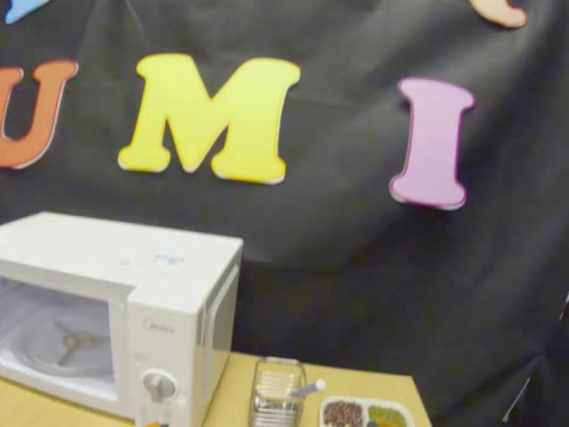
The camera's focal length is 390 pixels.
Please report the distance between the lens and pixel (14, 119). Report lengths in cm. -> 73.3
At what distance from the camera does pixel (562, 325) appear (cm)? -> 74.7
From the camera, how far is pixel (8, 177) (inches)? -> 29.3
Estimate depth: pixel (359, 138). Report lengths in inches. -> 29.9
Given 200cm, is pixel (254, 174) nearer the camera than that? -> Yes.
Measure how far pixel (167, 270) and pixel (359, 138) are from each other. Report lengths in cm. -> 48.4
